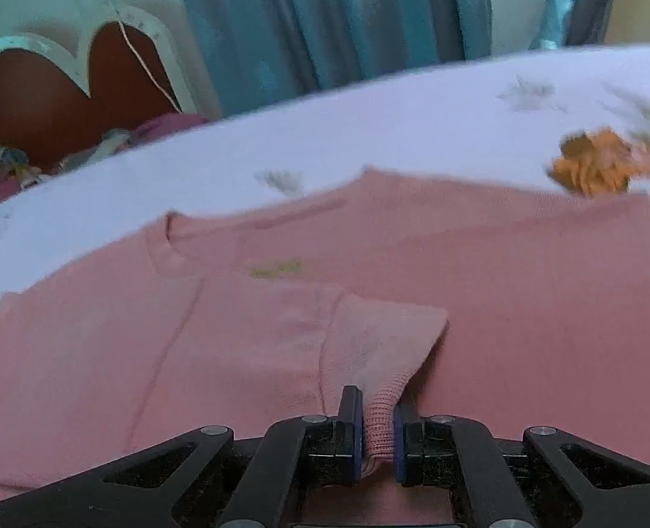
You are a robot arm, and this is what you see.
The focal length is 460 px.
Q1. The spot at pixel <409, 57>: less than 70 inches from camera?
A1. Yes

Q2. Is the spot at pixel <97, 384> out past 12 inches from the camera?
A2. No

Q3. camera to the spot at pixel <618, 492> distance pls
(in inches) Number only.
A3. 2.1

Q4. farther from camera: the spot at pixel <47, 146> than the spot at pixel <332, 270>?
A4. Yes

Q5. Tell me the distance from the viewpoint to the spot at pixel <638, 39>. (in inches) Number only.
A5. 35.0

